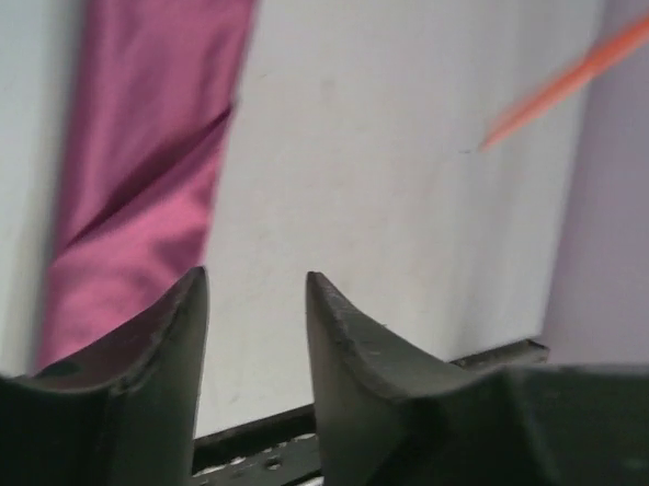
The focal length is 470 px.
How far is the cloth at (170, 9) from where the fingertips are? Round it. The Euclidean distance from the gripper fingertips to the cloth at (170, 9) is 18 cm.
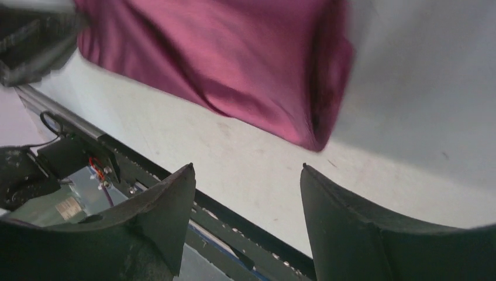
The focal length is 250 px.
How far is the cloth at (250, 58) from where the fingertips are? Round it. The Euclidean distance from the gripper fingertips to the cloth at (250, 58) is 7 cm.
